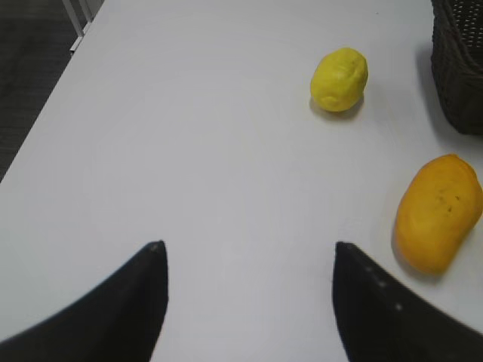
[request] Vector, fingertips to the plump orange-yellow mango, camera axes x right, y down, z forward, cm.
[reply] (17.1, 0.5, 21.3)
